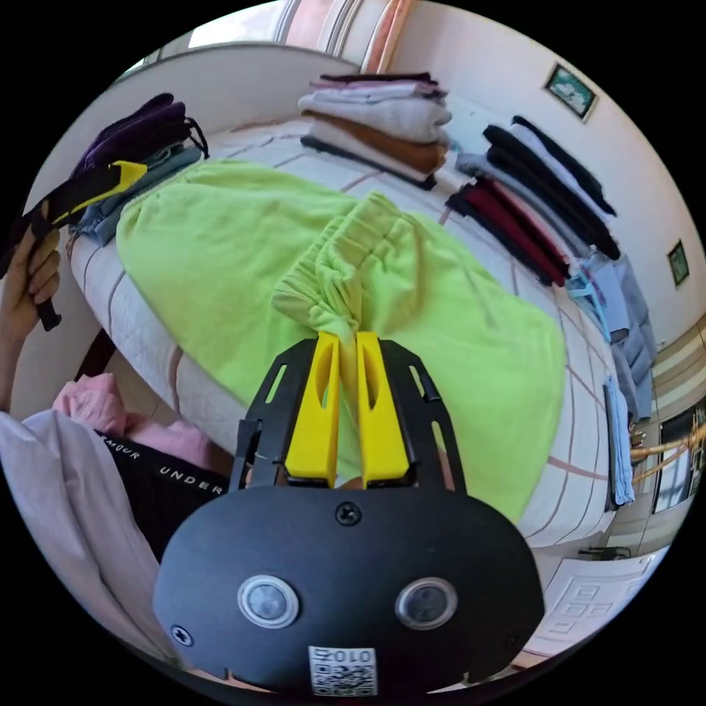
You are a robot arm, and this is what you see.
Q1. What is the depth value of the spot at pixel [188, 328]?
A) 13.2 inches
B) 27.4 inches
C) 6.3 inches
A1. C)

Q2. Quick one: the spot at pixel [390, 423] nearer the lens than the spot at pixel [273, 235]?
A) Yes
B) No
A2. A)

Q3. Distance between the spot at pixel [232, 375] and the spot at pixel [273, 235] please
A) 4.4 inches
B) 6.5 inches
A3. B)

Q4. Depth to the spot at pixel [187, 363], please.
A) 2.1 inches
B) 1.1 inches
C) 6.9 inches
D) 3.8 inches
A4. C)

